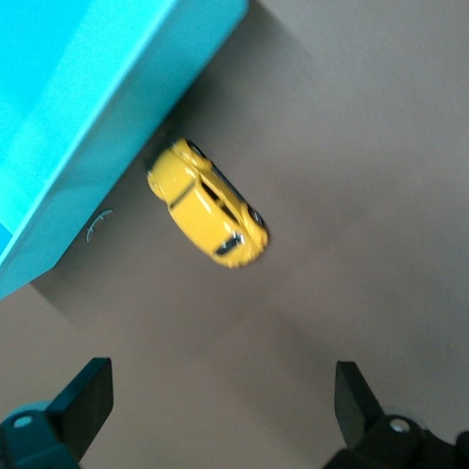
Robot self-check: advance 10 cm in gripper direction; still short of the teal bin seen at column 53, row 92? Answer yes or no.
Yes.

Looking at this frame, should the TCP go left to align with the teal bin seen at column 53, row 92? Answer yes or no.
Yes.

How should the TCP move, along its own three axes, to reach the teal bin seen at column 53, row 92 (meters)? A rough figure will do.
You'd move 0.15 m to the left, 0.17 m up and 0.17 m forward.

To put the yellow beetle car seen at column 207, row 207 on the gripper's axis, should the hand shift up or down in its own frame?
Go up.

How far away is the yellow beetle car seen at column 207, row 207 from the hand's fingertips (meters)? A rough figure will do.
0.14 m away.

